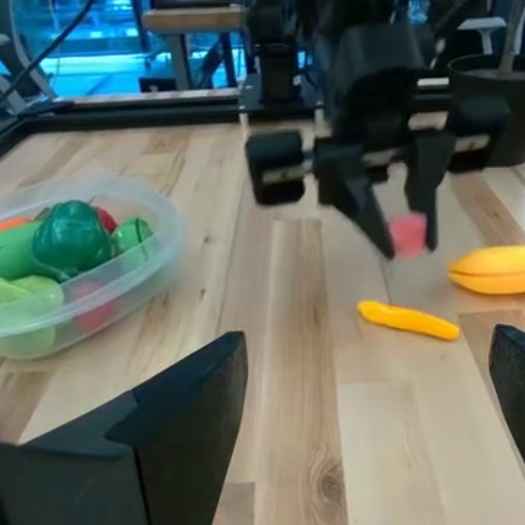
- If the tupperware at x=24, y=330 were slid straight up to the top edge of the photo, would it still be in the right half?
(A) no
(B) yes
- A
- Imagine arms parked at each side of the frame. Which arm, right or left, would need to stretch less to reach the tupperware?
(A) left
(B) right
- A
- If you were aiming the camera, would you swing it left or right to put the pepper at x=73, y=247 dead centre?
(A) right
(B) left
- B
